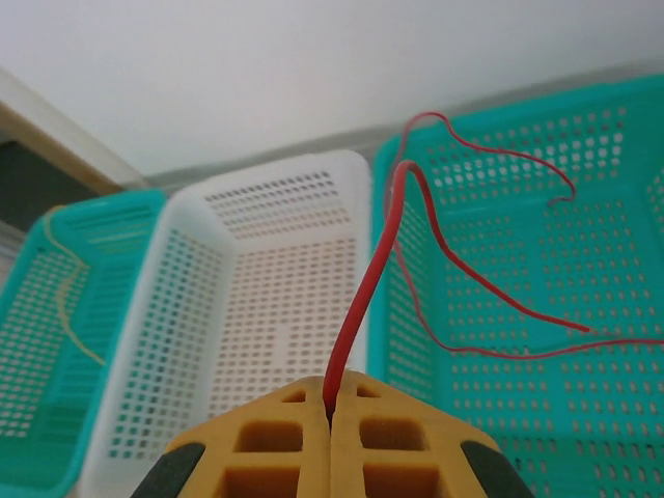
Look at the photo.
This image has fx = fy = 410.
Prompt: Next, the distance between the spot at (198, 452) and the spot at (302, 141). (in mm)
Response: 536 mm

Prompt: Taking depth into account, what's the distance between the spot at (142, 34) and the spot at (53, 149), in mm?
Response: 319 mm

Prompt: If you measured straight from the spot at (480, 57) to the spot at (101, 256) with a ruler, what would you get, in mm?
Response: 612 mm

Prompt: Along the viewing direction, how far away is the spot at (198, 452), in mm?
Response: 61 mm

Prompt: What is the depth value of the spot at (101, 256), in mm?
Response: 654 mm

